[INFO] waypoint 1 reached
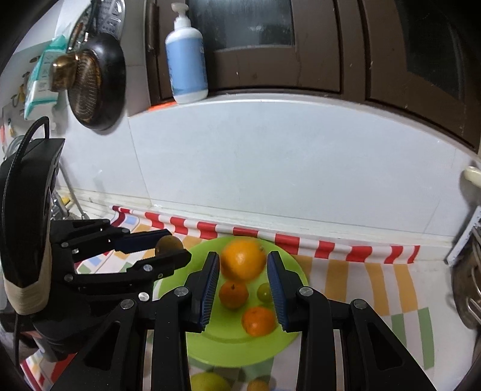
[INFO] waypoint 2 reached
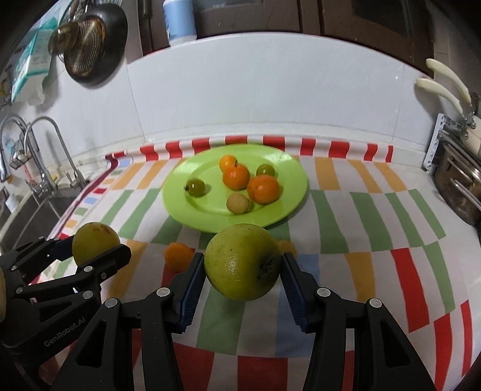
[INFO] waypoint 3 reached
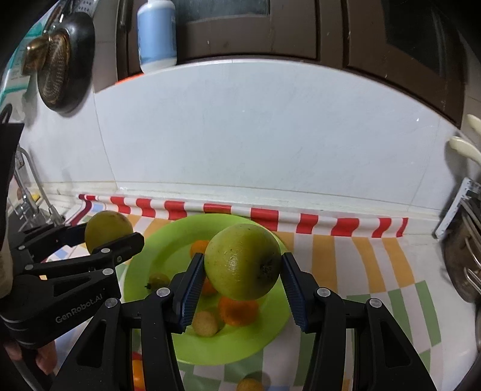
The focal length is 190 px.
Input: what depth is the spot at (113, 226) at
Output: I'd estimate 12.3 centimeters.
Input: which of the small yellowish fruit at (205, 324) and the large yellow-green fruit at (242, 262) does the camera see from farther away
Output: It's the small yellowish fruit.
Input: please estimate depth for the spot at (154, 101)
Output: 20.9 centimeters from the camera.
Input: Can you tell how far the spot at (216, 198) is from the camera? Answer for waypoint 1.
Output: It's 32.3 centimeters away.
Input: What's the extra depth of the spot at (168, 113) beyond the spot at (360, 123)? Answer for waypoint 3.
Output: Approximately 2.9 centimeters.
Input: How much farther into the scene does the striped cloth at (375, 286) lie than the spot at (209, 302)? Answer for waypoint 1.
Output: It's 15.4 centimeters farther away.
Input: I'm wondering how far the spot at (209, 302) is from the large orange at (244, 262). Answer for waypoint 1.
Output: Looks like 3.8 centimeters.
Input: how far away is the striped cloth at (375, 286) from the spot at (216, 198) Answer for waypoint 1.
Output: Roughly 32.3 centimeters in a straight line.
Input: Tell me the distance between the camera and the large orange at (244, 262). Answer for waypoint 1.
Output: Approximately 11.0 centimeters.
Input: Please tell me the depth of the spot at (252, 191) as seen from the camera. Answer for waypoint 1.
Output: That's 29.4 centimeters.
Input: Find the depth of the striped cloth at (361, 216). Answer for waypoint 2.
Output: It's about 22.0 centimeters away.
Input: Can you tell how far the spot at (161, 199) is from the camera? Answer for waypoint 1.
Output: I'd say 36.8 centimeters.
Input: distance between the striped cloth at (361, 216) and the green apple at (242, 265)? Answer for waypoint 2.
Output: 20.9 centimeters
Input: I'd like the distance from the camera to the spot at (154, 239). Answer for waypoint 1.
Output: I'd say 16.1 centimeters.
